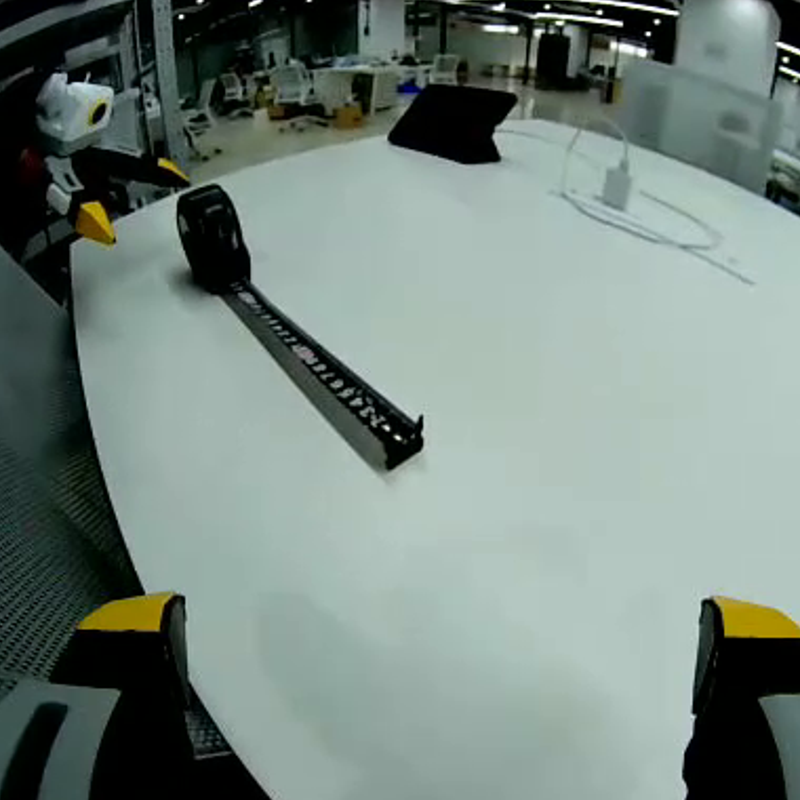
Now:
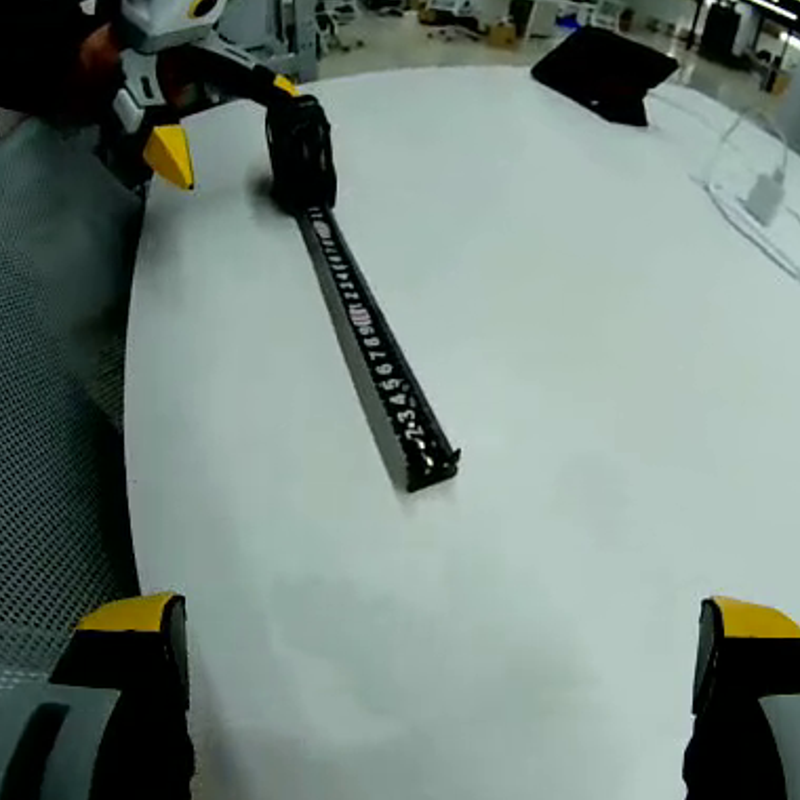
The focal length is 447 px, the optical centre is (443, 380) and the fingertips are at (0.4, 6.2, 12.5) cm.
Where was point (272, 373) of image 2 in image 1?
[236, 413]
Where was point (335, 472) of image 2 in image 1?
[316, 472]
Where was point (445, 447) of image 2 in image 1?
[407, 422]
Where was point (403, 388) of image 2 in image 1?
[357, 393]
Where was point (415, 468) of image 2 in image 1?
[391, 448]
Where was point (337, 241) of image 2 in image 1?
[263, 303]
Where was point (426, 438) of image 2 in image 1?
[389, 422]
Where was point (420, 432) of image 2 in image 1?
[383, 419]
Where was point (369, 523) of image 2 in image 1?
[358, 504]
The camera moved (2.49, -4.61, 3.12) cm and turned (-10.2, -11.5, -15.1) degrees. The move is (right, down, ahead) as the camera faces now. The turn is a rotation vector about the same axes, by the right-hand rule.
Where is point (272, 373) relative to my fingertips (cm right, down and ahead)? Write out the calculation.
Same point in image 1: (236, 413)
Lens distortion: noticeable, but triangulation still works here
With the camera's turn undone = (236, 413) rotated by (10.2, 11.5, 15.1) degrees = (343, 294)
Shift in y = 294 - 373 = -79 px
Pixels from centre = 294 - 380 = -86 px
Depth = (focal length * move down - pixels from centre * move ahead) / shift = (447 * (-4.61) - (-86) * 3.12) / (-79) = (-2060.67 - (-268.32)) / (-79) = -1792.35 / (-79) = 22.7 cm
Right of the camera ~ -9.2 cm
Down from the camera ~ -0.4 cm
Offset = (right, down, depth) - fingertips = (-9.2, -0.4, 22.7) - (0.4, 6.2, 12.5) = (-9.6, -6.6, 10.2) cm
Between the fingers? no
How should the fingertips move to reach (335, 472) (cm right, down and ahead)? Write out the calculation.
Same point in image 1: (316, 472)
Lens distortion: small
With the camera's turn undone = (316, 472) rotated by (10.2, 11.5, 15.1) degrees = (401, 367)
Shift in y = 367 - 472 = -105 px
Pixels from centre = 367 - 380 = -13 px
Depth = (focal length * move down - pixels from centre * move ahead) / shift = (447 * (-4.61) - (-13) * 3.12) / (-105) = (-2060.67 - (-40.56)) / (-105) = -2020.11 / (-105) = 19.2 cm
Right of the camera ~ -4.8 cm
Down from the camera ~ 4.1 cm
Offset = (right, down, depth) - fingertips = (-4.8, 4.1, 19.2) - (0.4, 6.2, 12.5) = (-5.2, -2.1, 6.7) cm
Between the fingers? no
